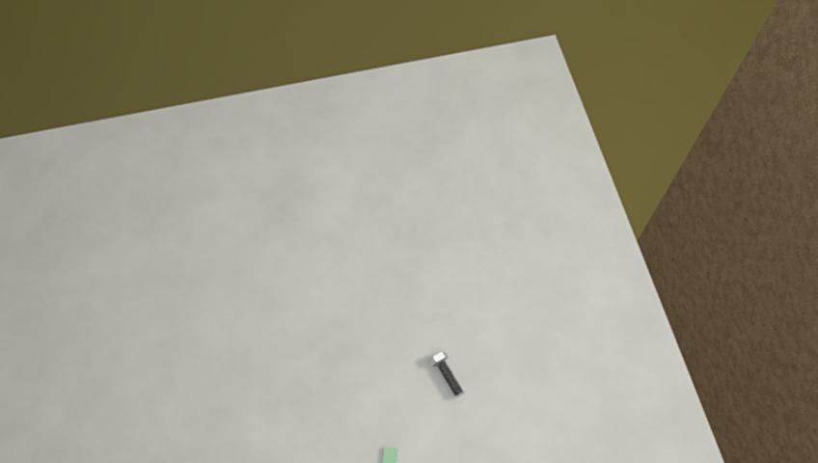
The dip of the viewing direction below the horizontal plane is 64°.
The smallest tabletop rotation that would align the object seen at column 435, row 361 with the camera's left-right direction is 61°.
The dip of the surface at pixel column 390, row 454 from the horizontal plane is 0°.
